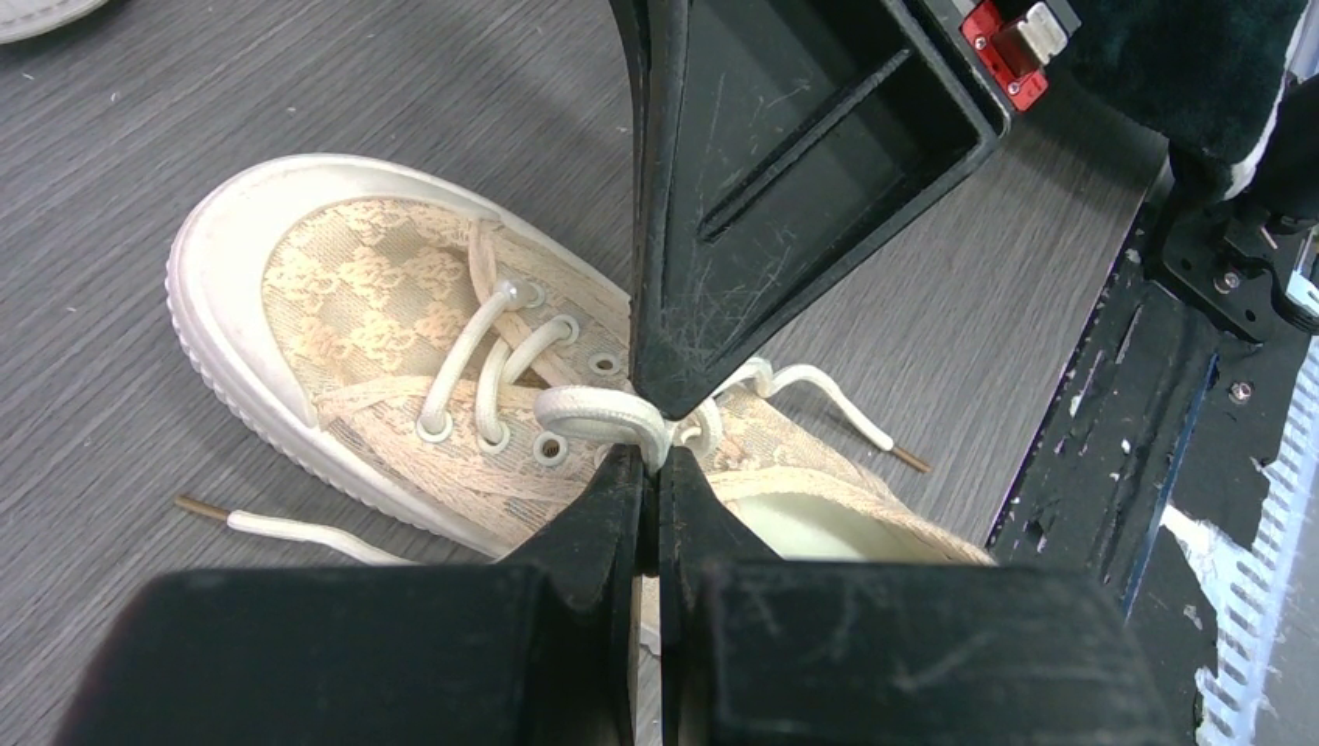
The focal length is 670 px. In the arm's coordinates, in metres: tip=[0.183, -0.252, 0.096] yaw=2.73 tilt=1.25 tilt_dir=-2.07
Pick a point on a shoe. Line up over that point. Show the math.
Shoe: at (395, 325)
Where the gripper would land: (591, 516)
Error right in the picture ≈ -0.063 m
Error up in the picture ≈ 0.045 m
Picture right, in the arm's axes = (cos(yaw), sin(yaw)) = (cos(2.73), sin(2.73)) = (-0.916, 0.400)
Picture up, in the arm's axes = (-sin(yaw), cos(yaw)) = (-0.400, -0.916)
Move = error right × picture right + error up × picture up = -0.063 × (-0.916, 0.400) + 0.045 × (-0.400, -0.916) = (0.040, -0.066) m
Goal = tip + move = (0.183, -0.252) + (0.040, -0.066) = (0.223, -0.318) m
Distance to move = √(0.040² + (-0.066)²) = 0.077 m
Already lined up (within 0.02 m)? 0.077 ≥ 0.02, so no
